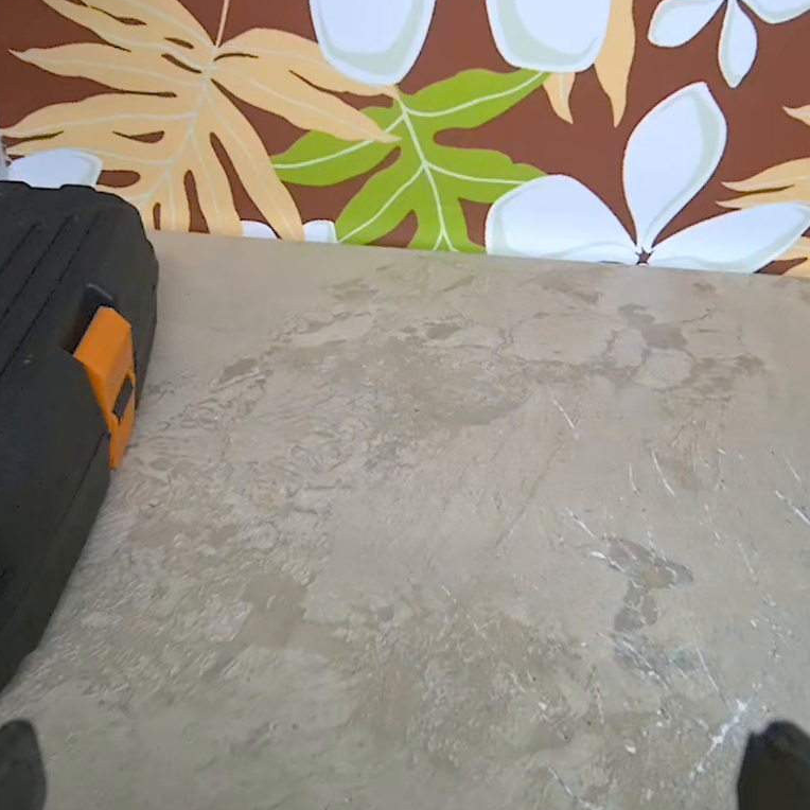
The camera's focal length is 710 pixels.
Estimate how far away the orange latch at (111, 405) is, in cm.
27.1
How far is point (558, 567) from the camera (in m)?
0.273
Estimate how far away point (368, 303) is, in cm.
42.2
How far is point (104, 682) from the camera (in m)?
0.227
